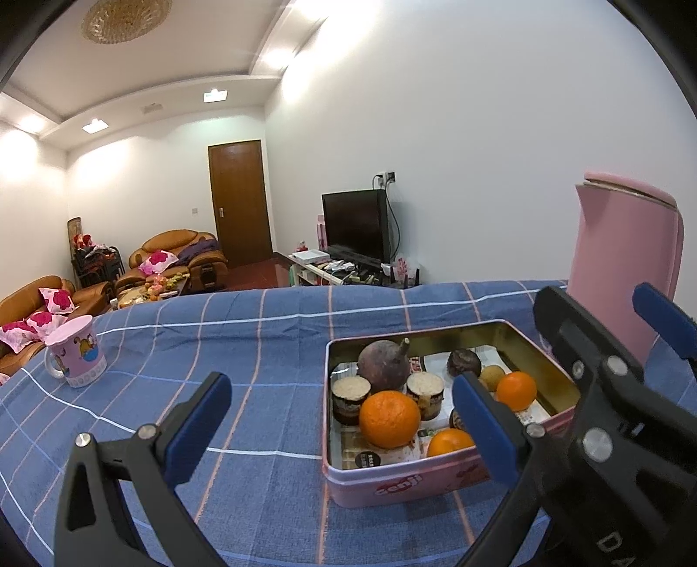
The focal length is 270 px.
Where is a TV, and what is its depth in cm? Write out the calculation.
Position in the image: (356, 221)
Opposite edges: (353, 190), (359, 262)
Apparent span = √((359 - 353)² + (262 - 190)²) = 72 px
Physical span ≈ 48.3 cm
Depth = focal length × physical span / apparent span = 270 × 48.3 / 72 = 181.1 cm
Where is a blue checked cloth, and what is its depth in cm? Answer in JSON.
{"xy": [255, 495], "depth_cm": 14.6}
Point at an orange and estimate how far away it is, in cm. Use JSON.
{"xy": [388, 418], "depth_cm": 17.4}
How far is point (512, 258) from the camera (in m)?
0.969
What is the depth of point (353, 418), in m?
0.206
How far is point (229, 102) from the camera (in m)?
3.133
